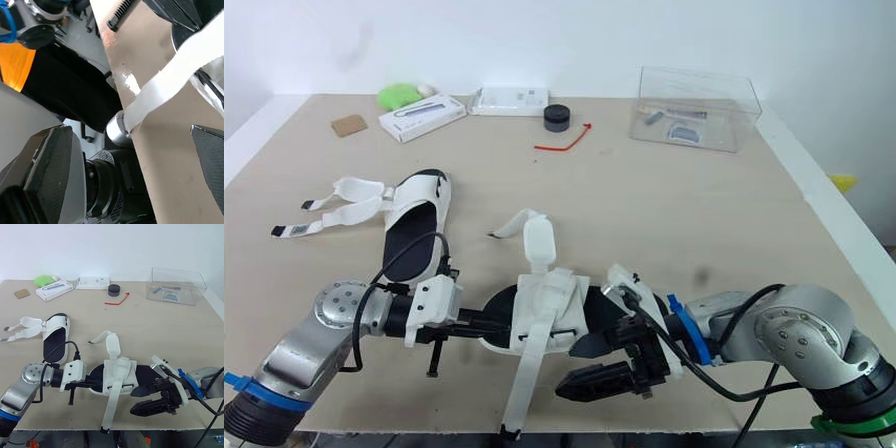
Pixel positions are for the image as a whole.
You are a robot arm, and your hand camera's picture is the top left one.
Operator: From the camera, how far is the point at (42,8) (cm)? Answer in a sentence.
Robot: The depth is 27 cm.
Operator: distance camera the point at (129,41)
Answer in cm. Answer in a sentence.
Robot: That's 31 cm.
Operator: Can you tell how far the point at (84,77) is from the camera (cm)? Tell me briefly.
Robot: Depth: 87 cm.
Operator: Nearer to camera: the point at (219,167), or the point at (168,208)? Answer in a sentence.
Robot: The nearer one is the point at (219,167).
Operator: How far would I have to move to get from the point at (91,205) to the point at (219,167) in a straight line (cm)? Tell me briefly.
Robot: Estimated: 27 cm.
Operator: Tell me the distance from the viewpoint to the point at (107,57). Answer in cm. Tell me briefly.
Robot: About 33 cm.
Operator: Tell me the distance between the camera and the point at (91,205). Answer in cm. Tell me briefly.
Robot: About 30 cm.
